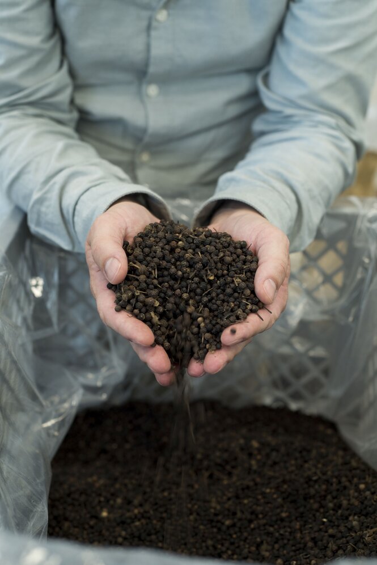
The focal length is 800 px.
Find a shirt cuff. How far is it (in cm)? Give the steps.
Position in the image: (257, 200)
Edges: (207, 200), (297, 207)
Apparent size = √((297 - 207)² + (207 - 200)²) = 90 px
Physical size ≈ 8.5 cm
Distance = focal length × physical size / apparent size = 800 × 8.5 / 90 = 75.6 cm
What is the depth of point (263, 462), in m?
0.818
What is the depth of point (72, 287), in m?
0.885
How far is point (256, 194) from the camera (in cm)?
74.2
